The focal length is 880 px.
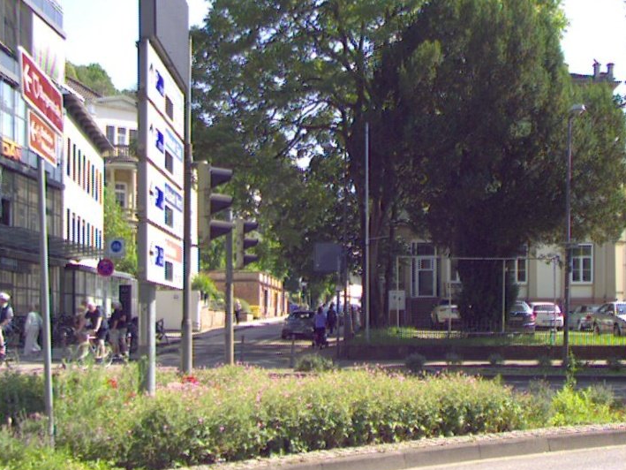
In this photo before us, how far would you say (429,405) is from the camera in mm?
9348

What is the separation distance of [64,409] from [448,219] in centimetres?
2827

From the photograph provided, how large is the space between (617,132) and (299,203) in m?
20.6

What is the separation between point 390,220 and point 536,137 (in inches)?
663

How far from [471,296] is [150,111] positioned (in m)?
23.2

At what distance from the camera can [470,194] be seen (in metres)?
27.8

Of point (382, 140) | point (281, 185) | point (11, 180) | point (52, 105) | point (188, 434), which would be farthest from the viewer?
point (281, 185)

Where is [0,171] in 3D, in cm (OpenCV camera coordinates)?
(-1181, -229, 3295)

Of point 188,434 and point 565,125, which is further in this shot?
point 565,125

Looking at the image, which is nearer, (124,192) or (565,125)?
(565,125)

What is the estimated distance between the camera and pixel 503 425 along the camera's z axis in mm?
9839

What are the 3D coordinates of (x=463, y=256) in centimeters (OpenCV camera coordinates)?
(493, 71, 2905)

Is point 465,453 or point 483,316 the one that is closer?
point 465,453

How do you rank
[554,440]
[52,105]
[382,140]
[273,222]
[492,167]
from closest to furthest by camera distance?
[52,105]
[554,440]
[492,167]
[382,140]
[273,222]

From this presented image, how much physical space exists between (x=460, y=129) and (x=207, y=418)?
21.9 m

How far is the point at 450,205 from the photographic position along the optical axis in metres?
33.0

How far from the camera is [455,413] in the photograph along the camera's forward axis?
371 inches

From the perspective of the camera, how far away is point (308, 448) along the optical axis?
27.0ft

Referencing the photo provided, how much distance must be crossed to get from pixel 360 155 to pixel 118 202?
109 feet

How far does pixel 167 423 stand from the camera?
7.49 m

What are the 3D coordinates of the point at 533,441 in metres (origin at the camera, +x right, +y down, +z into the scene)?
(2.33, 2.10, 9.22)

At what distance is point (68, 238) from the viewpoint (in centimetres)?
4220

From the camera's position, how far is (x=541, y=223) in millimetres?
29882
